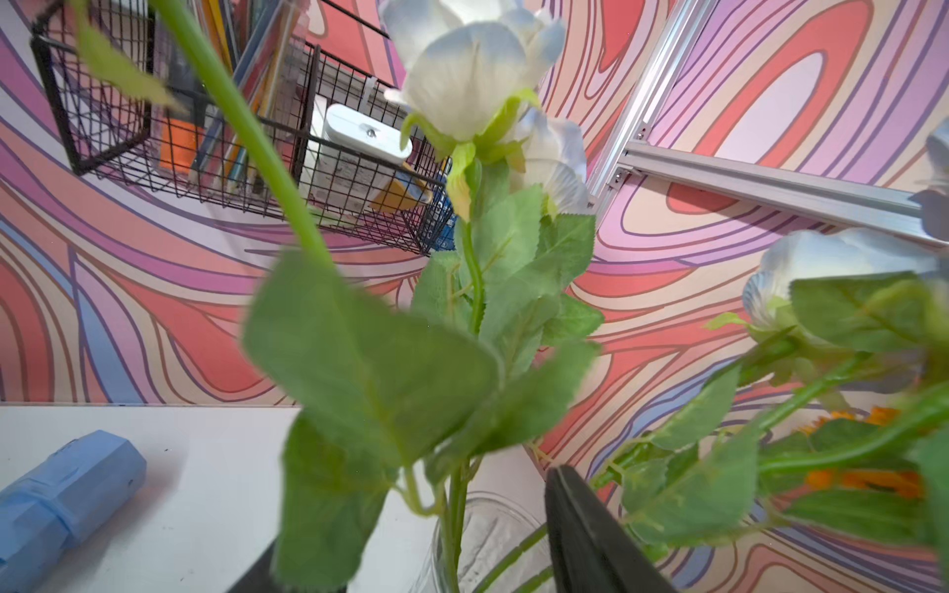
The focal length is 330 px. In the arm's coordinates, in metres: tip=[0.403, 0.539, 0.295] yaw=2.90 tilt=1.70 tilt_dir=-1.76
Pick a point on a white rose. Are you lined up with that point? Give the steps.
White rose: pixel (479, 50)
Spot straight below the gripper: (460, 484)
Gap right in the image ~ -0.041 m (measured in the arm's xy plane; from this camera angle, the point appears right of the landing spot)
Gap up in the image ~ 0.061 m
Image right, in the arm's axes = (cos(yaw), sin(yaw)) = (cos(2.90), sin(2.90)) = (-0.971, 0.239)
Image up, in the arm's axes = (-sin(yaw), cos(yaw)) = (-0.239, -0.971)
Move = gap right * image right + gap up * image up = -0.041 * (-0.971, 0.239) + 0.061 * (-0.239, -0.971) = (0.025, -0.069) m
Target = tip + move = (0.403, 0.539) + (0.025, -0.069) = (0.428, 0.470) m
Distance to move = sqrt(0.025**2 + (-0.069)**2) = 0.073 m
Lined up (within 0.02 m)? 0.073 >= 0.02, so no
